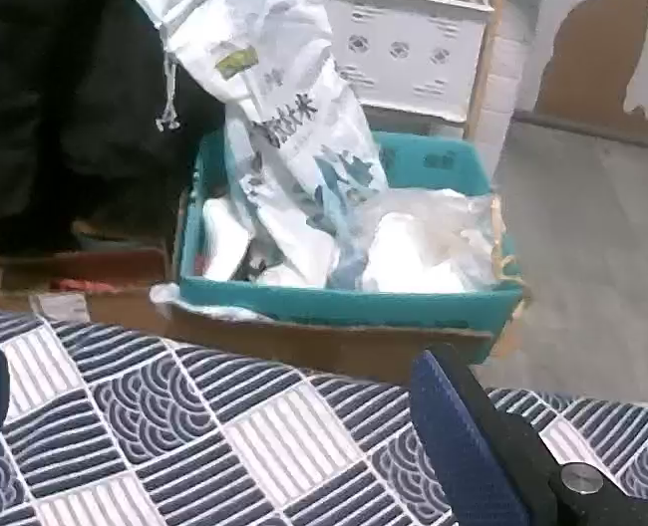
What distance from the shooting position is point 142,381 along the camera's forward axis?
1.444ft

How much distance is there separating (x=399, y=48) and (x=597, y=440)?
0.519 m

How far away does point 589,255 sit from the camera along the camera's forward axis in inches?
50.22

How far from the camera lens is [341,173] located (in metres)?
0.661

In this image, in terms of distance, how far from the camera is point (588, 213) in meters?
1.395

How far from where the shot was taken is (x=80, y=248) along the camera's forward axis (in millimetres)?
925

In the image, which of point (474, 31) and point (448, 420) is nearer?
point (448, 420)

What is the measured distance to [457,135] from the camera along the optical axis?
0.822m

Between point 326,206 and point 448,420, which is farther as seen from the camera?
point 326,206

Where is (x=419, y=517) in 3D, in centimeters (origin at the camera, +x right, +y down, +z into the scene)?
(7.4, 18.2, 41.3)

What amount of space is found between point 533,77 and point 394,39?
1030mm

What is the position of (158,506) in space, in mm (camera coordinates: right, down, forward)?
(-105, 168, 384)

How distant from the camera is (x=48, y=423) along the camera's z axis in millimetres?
391

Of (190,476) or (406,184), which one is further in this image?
(406,184)

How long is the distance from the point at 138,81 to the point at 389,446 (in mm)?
453

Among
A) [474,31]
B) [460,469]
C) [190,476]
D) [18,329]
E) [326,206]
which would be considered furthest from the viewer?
[474,31]

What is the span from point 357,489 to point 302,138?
362mm

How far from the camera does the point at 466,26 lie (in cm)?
71.4

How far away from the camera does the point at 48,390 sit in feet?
1.350

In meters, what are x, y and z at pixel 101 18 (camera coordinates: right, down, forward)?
(-0.235, -0.263, 0.592)

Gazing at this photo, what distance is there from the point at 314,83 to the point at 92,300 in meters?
0.408

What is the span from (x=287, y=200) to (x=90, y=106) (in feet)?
0.845

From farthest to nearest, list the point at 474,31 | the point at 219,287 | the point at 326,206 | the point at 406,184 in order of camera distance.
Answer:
the point at 406,184
the point at 474,31
the point at 326,206
the point at 219,287
